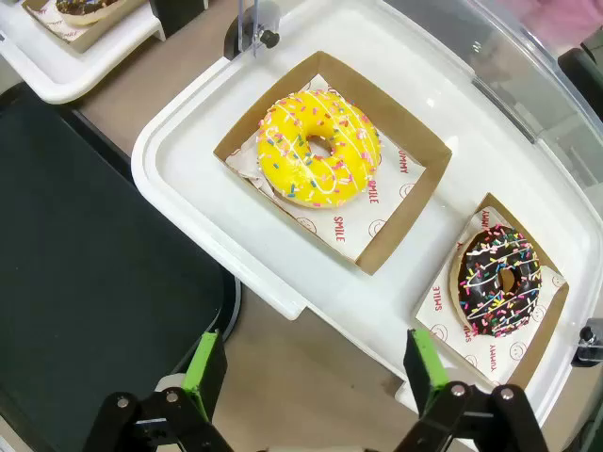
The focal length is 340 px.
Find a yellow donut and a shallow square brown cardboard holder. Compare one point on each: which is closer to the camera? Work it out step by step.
Yellow donut: pixel (313, 181), depth: about 23.4 cm
Shallow square brown cardboard holder: pixel (388, 115), depth: about 27.0 cm
Depths: 23.4 < 27.0
Answer: yellow donut
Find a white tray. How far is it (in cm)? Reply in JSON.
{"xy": [292, 272], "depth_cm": 25.4}
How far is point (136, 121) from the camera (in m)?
0.262
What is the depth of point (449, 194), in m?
0.289
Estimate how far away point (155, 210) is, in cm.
25.0
